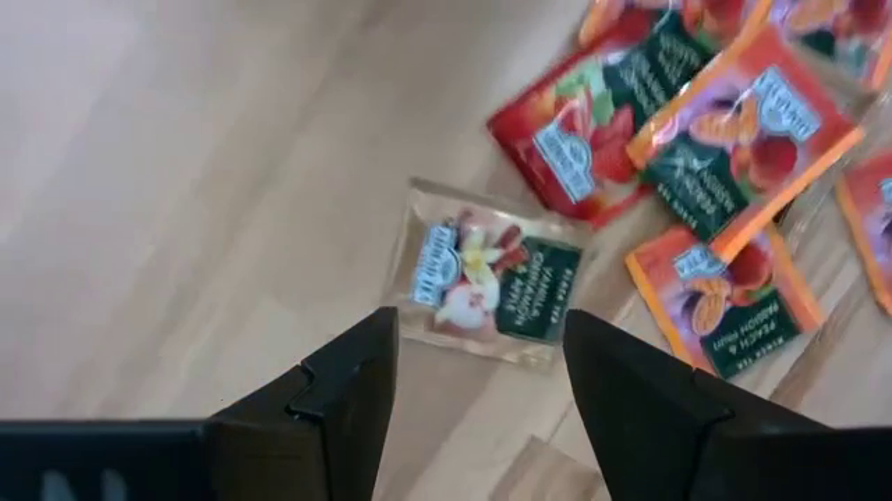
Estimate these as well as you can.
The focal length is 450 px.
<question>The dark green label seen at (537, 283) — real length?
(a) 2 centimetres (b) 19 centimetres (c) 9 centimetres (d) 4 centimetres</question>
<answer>d</answer>
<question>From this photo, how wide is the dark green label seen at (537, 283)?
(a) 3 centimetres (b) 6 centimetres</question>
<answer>a</answer>
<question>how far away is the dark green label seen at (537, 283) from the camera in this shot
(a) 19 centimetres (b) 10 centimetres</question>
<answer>a</answer>
